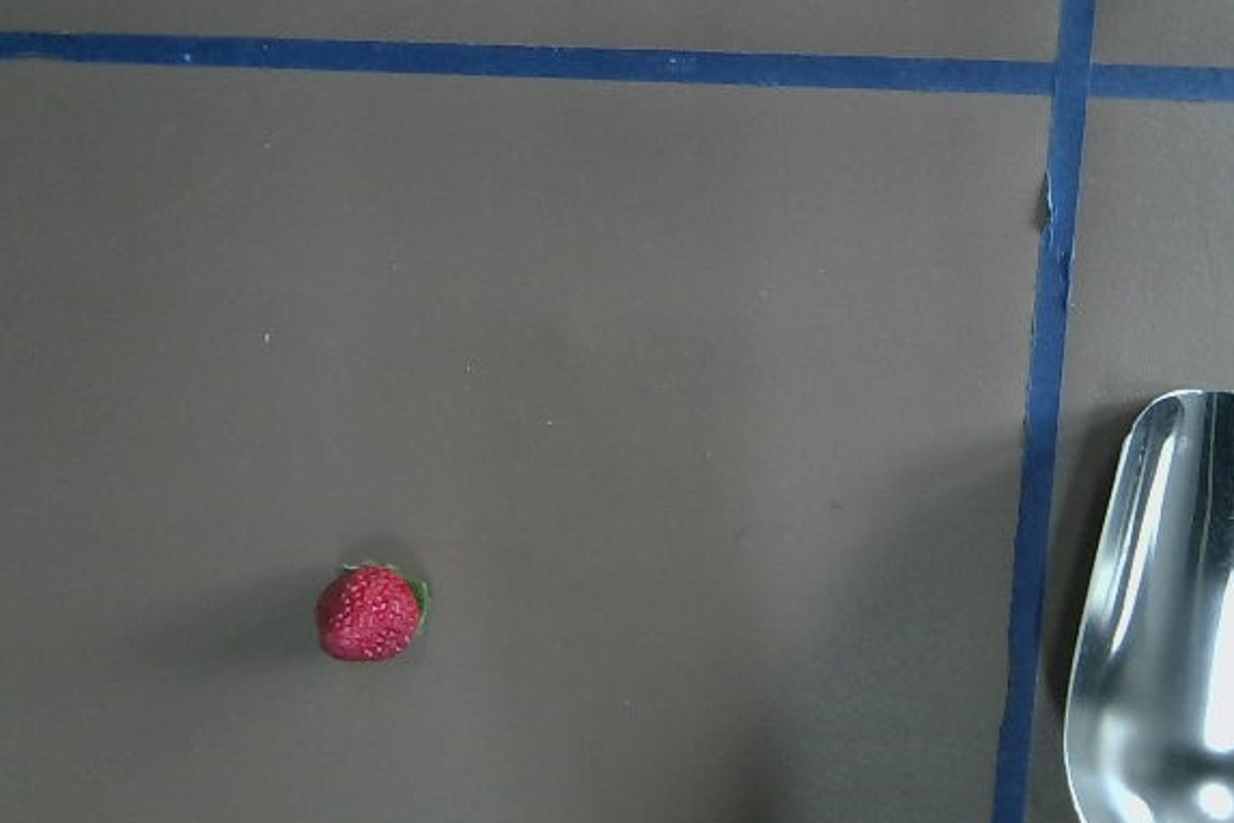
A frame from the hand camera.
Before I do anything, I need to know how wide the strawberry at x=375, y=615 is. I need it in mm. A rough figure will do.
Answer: Probably around 33 mm.
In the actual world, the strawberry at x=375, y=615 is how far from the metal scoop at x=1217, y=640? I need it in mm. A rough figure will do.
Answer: Roughly 257 mm in a straight line.
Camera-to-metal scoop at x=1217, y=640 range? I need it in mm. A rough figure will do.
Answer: 293 mm.
